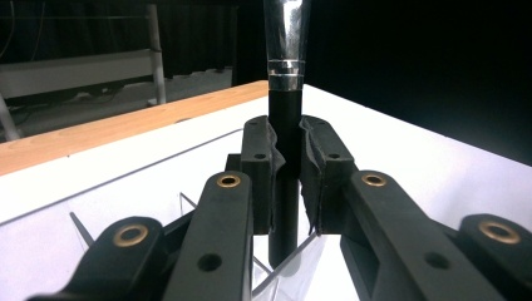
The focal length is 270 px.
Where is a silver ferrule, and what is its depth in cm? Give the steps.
Pixel: (286, 13)
Opposite edges: (266, 45), (305, 45)
Apparent span = 305 − 266 = 39 px
Physical span ≈ 1.2 cm
Depth = focal length × physical span / apparent span = 270 × 1.2 / 39 = 8.3 cm
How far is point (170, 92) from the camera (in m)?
2.038
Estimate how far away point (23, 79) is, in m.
1.280
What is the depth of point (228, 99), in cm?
47.0
